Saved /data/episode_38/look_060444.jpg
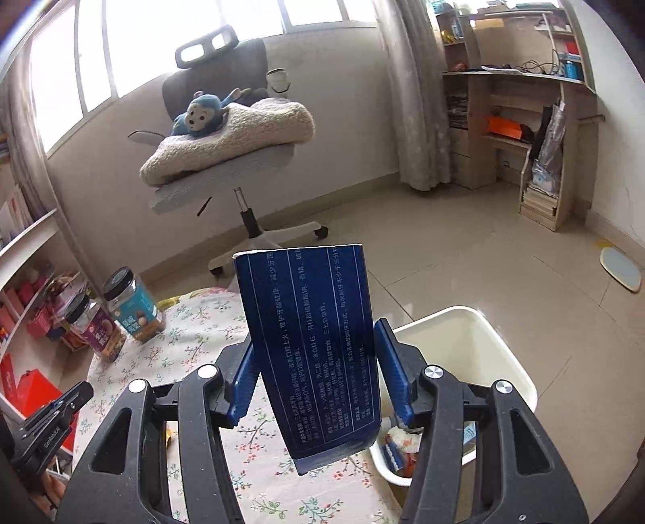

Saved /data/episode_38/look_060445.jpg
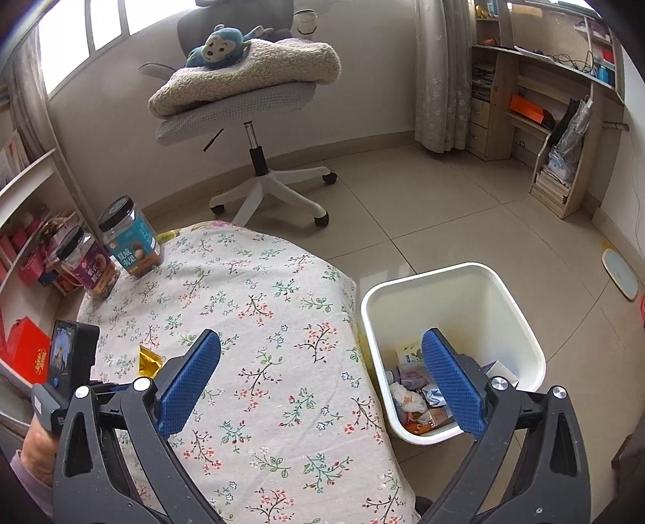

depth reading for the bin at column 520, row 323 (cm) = 25.7
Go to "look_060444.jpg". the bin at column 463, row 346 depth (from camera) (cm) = 35.9
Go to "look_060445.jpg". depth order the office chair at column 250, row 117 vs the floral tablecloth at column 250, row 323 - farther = office chair
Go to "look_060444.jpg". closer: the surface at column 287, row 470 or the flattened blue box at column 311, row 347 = flattened blue box at column 311, row 347
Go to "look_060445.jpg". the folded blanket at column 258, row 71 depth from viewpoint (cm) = 44.7
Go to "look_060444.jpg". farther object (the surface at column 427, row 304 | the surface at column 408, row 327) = surface at column 427, row 304
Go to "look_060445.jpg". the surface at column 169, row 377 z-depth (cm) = 7.0
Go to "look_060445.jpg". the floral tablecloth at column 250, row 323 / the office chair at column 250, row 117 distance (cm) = 51.4
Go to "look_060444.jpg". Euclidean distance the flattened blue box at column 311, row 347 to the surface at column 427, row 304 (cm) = 69.5
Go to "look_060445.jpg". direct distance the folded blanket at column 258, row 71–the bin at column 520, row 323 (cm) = 71.5
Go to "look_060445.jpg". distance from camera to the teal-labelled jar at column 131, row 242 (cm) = 38.6
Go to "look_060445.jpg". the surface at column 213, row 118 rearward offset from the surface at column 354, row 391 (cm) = 26.2
